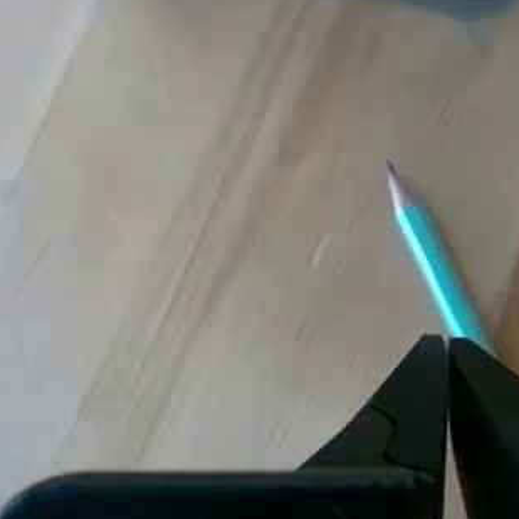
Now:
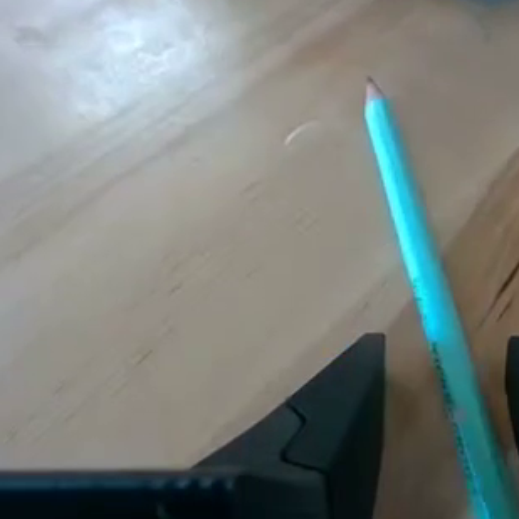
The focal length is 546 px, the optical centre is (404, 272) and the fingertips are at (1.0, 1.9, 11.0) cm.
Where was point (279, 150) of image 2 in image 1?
[313, 277]
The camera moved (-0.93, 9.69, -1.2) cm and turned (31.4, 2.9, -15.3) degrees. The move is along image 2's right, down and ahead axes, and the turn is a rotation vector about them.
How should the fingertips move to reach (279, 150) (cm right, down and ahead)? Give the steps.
Match in image 1: (313, 277)
Lens distortion: small
Without the rotation = (313, 277) rotated by (-31.4, -2.9, 15.3) degrees = (224, 574)
Shift in y = 574 − 150 = 424 px
Pixels from centre = 574 − 272 = 302 px
Depth = (focal length × move down − pixels from centre × move ahead) ÷ shift = (546 × 9.69 − 302 × (-1.2)) ÷ 424 = (5290.74 − (-362.4)) ÷ 424 = 5653.14 ÷ 424 = 13.3 cm
Right of the camera = (x − centre x) × depth ÷ focal length = (279 − 404) × 13.3 ÷ 546 = -3.0 cm
Down from the camera = (y − centre y) × depth ÷ focal length = (150 − 272) × 13.3 ÷ 546 = -3.0 cm
Offset = (right, down, depth) − fingertips = (-3.0, -3.0, 13.3) − (1.0, 1.9, 11.0) = (-4.0, -4.9, 2.3) cm
Is that point where the fingertips would close? no
